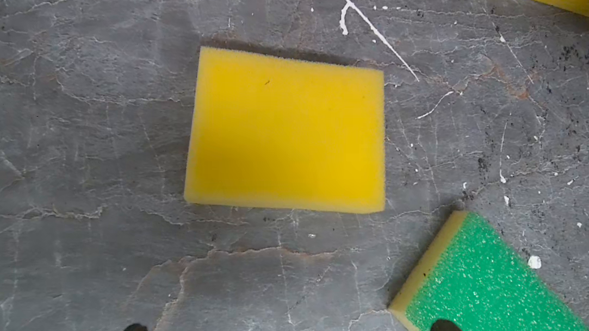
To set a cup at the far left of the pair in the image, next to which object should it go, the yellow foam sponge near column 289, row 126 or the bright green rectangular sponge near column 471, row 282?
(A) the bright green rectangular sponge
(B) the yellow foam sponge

(B) the yellow foam sponge

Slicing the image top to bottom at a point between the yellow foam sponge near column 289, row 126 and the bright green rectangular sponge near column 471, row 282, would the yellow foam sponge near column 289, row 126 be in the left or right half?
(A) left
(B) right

(A) left

